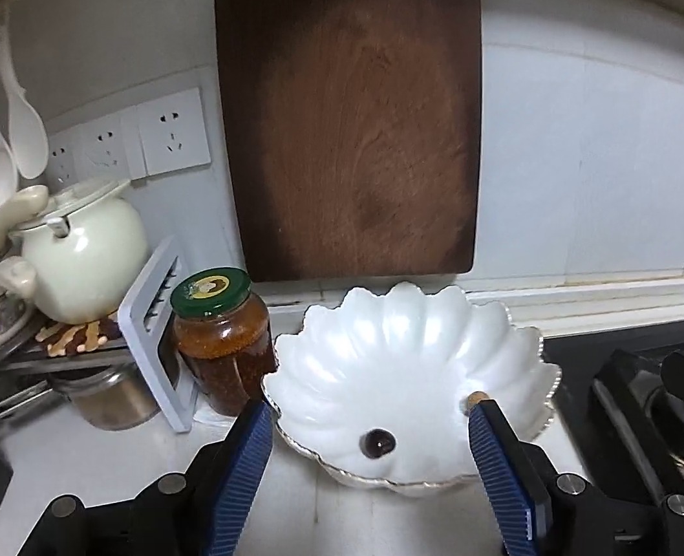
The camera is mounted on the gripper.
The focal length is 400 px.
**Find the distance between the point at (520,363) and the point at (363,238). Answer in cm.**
That's roughly 22.0 centimetres.

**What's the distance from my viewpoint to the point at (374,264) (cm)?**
Around 45.4 centimetres.

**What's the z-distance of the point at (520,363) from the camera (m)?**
The point at (520,363) sits about 0.387 metres away.

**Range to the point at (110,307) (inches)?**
Somewhere near 14.4 inches.

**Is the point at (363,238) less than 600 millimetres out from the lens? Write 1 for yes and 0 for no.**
1

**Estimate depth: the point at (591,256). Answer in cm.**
Close to 47.7 centimetres.

